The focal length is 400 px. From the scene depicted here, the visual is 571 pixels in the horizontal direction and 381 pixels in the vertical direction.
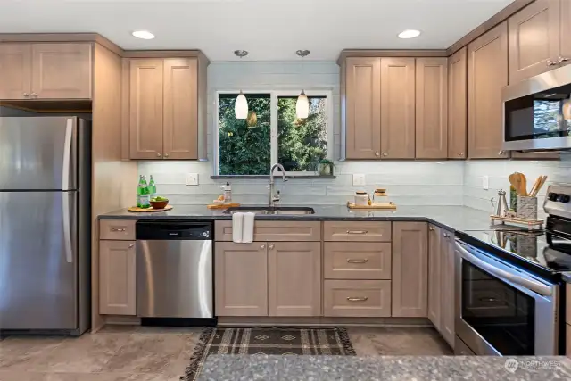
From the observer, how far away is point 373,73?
339 centimetres

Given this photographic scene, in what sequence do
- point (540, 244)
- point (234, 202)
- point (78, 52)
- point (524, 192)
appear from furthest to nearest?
point (234, 202), point (78, 52), point (524, 192), point (540, 244)

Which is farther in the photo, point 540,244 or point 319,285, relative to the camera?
point 319,285

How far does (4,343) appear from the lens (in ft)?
9.38

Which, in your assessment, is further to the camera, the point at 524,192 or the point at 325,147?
the point at 325,147

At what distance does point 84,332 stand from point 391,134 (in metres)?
2.91

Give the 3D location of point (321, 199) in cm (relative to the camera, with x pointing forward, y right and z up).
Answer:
(377, 34, -8)

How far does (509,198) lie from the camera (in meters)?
2.99

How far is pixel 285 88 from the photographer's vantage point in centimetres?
377

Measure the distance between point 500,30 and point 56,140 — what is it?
312 centimetres

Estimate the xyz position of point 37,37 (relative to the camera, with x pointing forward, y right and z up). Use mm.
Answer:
(2990, -1854, 1142)

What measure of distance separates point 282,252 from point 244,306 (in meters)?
0.51

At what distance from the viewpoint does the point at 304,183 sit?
3.77 m

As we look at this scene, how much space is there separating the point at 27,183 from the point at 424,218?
2897 millimetres

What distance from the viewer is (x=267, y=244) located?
3035 mm

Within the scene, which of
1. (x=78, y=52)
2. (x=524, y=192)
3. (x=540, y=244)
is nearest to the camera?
(x=540, y=244)

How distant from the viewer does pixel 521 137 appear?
2.21 metres

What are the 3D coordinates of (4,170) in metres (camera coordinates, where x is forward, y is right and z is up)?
(2.84, -2.00, 0.14)

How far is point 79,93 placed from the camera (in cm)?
300

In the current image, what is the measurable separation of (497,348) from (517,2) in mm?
1970

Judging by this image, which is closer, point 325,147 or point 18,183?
point 18,183

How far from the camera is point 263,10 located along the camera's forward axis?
2.57m

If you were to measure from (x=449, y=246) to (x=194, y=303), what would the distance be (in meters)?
1.89
